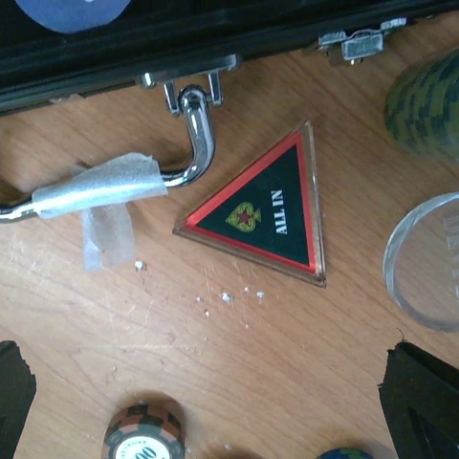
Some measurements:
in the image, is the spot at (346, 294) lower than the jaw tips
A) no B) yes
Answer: A
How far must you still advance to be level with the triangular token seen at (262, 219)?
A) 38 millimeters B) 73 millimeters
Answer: B
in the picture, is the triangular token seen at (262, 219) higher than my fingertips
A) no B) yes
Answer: B
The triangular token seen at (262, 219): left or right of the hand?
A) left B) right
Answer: B
